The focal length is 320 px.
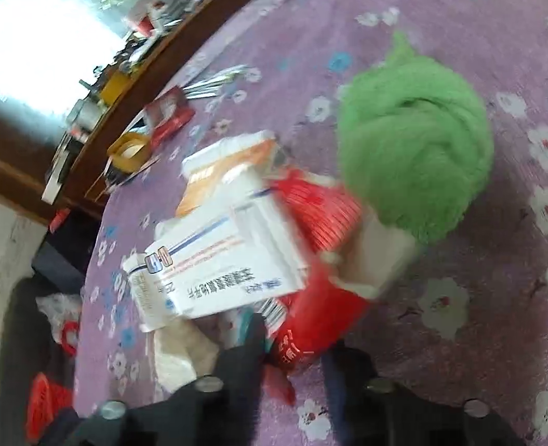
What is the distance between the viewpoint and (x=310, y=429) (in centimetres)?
12.9

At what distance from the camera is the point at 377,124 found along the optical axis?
112mm

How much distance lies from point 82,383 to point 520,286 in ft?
1.551

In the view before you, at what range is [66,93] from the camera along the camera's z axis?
3.367 feet

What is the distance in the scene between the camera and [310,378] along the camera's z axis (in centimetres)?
14.3

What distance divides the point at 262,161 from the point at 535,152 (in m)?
0.170

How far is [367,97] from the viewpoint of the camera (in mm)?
127

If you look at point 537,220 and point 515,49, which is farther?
point 515,49

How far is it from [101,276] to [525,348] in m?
0.495

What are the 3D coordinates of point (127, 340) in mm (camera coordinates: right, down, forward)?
(-153, 119, 289)

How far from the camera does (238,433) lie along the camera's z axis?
0.064 metres

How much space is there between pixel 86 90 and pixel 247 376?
1196 mm

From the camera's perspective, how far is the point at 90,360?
34.3 centimetres

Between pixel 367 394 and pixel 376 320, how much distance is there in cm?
6.9

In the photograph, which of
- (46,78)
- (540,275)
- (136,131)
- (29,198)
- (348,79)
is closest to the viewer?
(540,275)

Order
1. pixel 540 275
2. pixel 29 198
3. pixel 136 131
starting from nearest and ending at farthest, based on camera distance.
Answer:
pixel 540 275
pixel 136 131
pixel 29 198

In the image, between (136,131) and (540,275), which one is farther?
(136,131)

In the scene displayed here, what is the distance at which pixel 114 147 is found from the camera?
485 mm

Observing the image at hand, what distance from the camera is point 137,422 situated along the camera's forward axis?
0.202 ft

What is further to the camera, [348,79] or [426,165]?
[348,79]

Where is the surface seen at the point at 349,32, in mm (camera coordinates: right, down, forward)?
(72, -192, 272)

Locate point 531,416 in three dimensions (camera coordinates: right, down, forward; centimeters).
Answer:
(9.2, 6.8, 7.0)

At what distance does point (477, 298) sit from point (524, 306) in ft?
0.070
